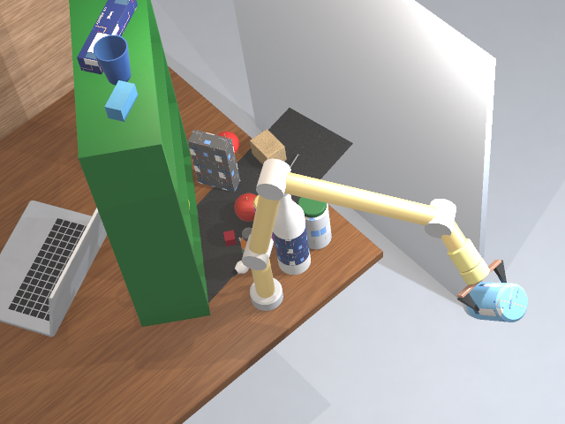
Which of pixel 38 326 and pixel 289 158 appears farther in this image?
pixel 289 158

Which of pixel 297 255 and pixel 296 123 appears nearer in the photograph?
pixel 297 255

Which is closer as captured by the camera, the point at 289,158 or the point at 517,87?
the point at 289,158

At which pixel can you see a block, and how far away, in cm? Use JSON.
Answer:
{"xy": [121, 101], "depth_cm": 245.9}

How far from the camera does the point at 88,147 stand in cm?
244.8

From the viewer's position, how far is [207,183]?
3.17 metres

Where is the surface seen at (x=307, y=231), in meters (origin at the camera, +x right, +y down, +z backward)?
(0.058, 0.045, -2.980)

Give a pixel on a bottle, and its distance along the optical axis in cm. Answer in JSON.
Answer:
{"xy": [291, 238], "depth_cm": 288.0}

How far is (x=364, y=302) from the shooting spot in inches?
147.13

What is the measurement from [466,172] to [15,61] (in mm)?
1135

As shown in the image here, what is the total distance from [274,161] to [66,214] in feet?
2.58

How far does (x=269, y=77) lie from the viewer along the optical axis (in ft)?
12.46

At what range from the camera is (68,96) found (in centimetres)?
337.7

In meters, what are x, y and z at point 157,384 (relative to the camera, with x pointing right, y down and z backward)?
(-0.276, 0.382, -2.882)

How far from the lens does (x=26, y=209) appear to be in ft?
10.40

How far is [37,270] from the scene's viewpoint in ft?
10.06

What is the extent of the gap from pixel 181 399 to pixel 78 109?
72.3 cm

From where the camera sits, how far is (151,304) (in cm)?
289.4

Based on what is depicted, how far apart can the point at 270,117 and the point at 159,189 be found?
1.48 m
